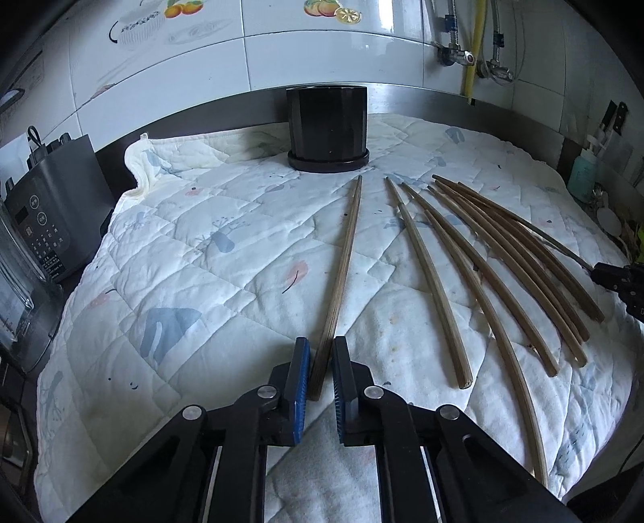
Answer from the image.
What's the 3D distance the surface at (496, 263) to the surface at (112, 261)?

14.3 in

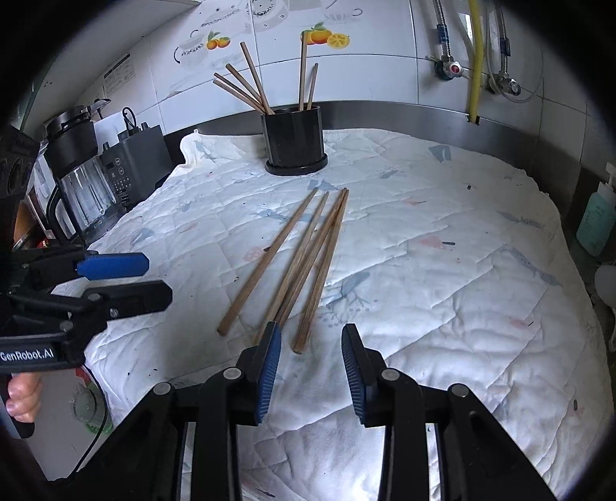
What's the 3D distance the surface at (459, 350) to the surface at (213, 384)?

5.8 in

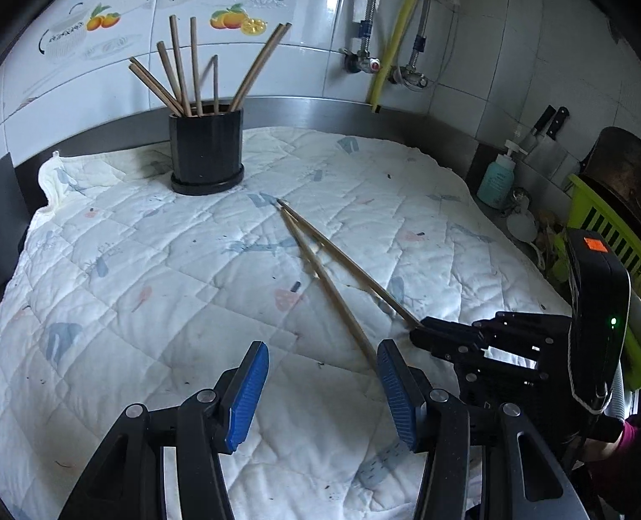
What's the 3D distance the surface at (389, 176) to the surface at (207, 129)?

12.3 in

